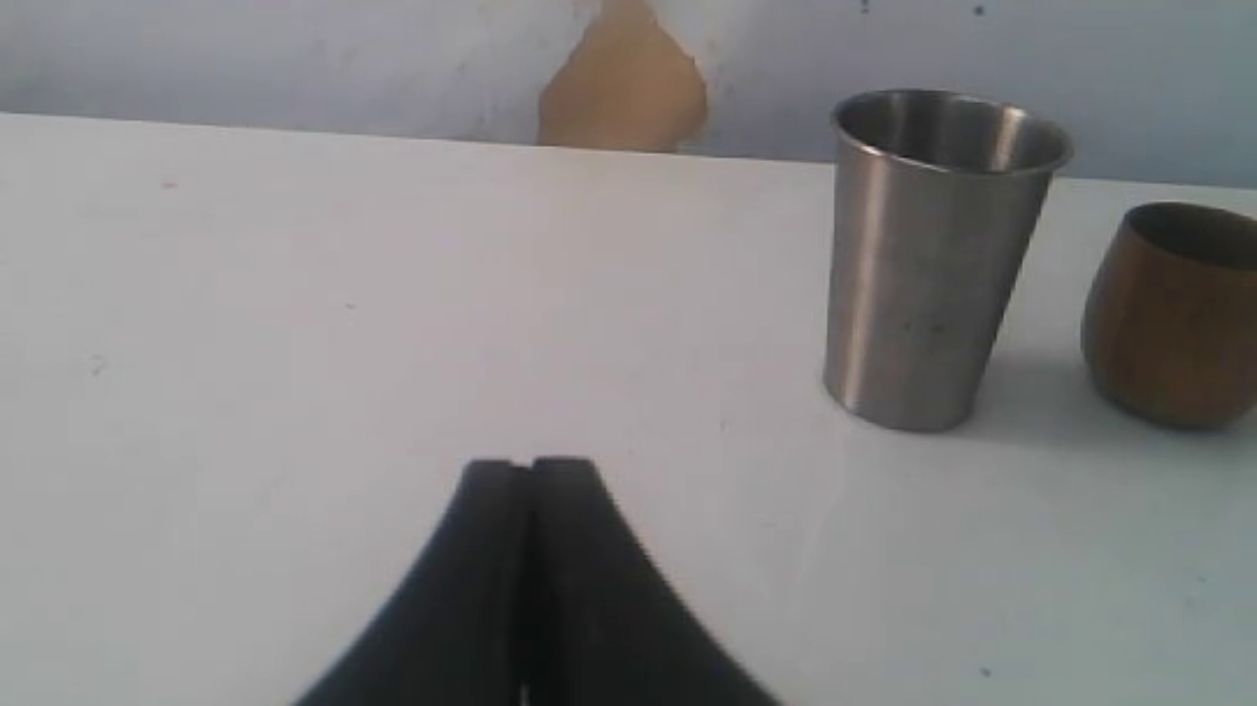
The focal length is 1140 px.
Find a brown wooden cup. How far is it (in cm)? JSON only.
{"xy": [1172, 305], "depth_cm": 45.5}
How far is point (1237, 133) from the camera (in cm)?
76.5
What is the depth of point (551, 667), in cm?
9.1
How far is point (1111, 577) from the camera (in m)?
0.402
